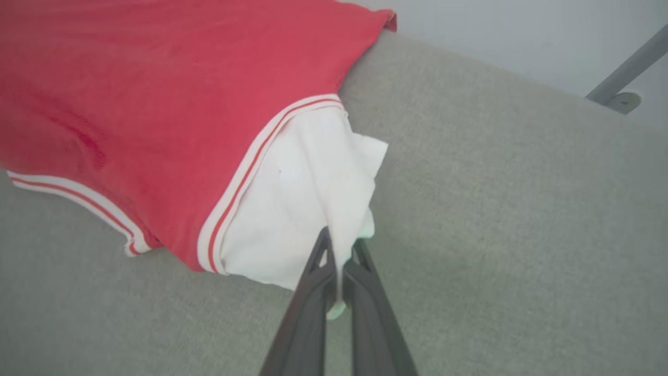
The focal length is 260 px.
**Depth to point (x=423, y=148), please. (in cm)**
approximately 23.0cm

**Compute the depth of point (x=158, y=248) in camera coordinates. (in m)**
approximately 0.197m

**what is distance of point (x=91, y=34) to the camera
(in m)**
approximately 0.241m

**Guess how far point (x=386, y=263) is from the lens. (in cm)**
approximately 19.1cm

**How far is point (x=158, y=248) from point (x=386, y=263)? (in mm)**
approximately 175mm

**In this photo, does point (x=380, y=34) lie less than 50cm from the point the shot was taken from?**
yep

